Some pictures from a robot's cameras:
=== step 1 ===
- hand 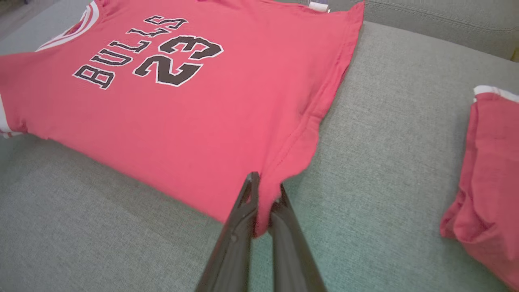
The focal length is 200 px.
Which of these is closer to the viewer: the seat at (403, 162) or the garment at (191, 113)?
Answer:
The seat
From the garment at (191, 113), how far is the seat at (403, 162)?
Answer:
189 millimetres
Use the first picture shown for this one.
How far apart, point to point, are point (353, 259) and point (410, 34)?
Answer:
290 millimetres
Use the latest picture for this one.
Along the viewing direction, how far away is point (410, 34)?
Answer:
251 millimetres
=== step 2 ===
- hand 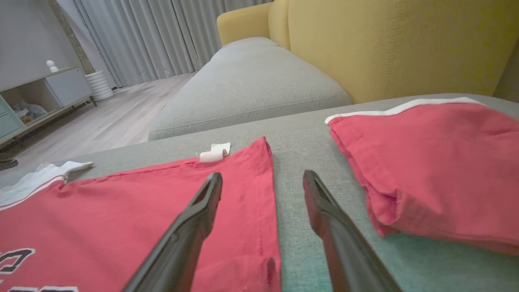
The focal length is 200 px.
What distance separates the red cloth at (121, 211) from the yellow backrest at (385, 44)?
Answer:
523 millimetres
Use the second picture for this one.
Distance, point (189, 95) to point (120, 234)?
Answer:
513 millimetres
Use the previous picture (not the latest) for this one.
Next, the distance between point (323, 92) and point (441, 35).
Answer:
336 millimetres
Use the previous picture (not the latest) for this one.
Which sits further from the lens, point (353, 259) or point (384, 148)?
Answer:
Point (384, 148)
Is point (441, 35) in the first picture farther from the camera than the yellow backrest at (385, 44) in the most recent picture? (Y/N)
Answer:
N
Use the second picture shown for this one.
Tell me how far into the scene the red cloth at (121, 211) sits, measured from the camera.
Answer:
183 millimetres
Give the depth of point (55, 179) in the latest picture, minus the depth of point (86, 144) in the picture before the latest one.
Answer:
70 millimetres
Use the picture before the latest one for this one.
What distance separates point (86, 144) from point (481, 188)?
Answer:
313 millimetres
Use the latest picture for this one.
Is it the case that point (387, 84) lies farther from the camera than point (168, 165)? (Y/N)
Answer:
Y
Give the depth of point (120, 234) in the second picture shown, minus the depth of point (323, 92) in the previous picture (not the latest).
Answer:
-29 millimetres
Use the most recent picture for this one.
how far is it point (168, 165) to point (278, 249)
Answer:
161 millimetres
